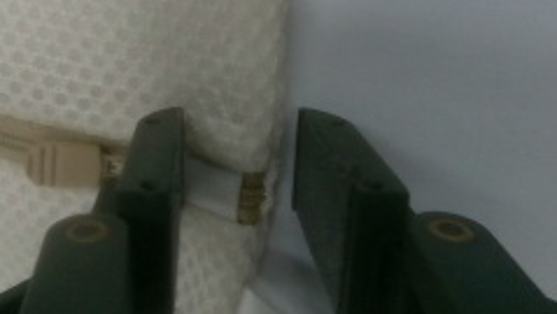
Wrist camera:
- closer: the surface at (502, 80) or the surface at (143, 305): The surface at (143, 305).
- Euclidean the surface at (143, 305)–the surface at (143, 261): 7 millimetres.
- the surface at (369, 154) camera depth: 80 millimetres.
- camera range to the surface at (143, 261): 70 millimetres.
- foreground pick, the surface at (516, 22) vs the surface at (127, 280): The surface at (127, 280).
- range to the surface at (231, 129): 94 millimetres.
